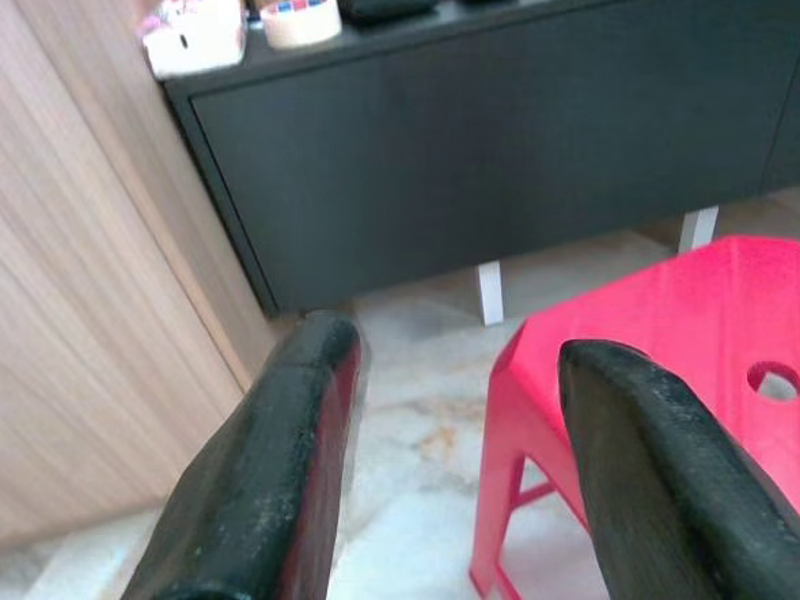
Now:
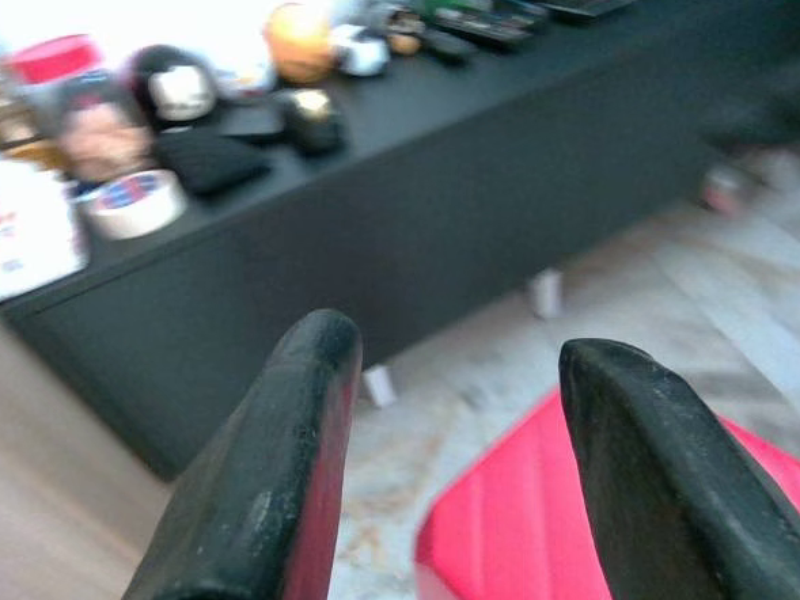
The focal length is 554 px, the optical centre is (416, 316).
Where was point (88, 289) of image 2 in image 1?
[234, 86]
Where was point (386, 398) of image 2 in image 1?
[493, 316]
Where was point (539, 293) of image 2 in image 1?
[688, 243]
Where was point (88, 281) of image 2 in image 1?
[238, 76]
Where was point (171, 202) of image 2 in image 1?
[330, 20]
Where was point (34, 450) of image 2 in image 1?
[158, 202]
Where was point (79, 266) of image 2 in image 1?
[235, 61]
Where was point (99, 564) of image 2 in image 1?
[192, 345]
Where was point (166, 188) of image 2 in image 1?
[328, 3]
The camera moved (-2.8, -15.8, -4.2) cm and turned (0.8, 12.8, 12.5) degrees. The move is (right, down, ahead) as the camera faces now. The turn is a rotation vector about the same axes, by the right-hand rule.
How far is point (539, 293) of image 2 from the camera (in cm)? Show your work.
In image 1: (688, 243)
Lens distortion: small
Corrected for the turn = (688, 243) rotated by (-0.8, -12.8, -12.5) degrees = (529, 216)
Parallax in y = 216 - 293 = -77 px
Pixels from centre = 216 - 316 = -100 px
Depth = (focal length * move down - pixels from centre * move ahead) / parallax = (554 * (-15.8) - (-100) * (-4.2)) / (-77) = (-8753.2 - 420) / (-77) = -9173.2 / (-77) = 119.1 cm
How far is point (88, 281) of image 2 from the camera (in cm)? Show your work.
In image 1: (238, 76)
Lens distortion: small
Corrected for the turn = (238, 76) rotated by (-0.8, -12.8, -12.5) degrees = (36, 121)
Parallax in y = 121 - 281 = -160 px
Pixels from centre = 121 - 316 = -195 px
Depth = (focal length * move down - pixels from centre * move ahead) / parallax = (554 * (-15.8) - (-195) * (-4.2)) / (-160) = (-8753.2 - 819) / (-160) = -9572.2 / (-160) = 59.8 cm
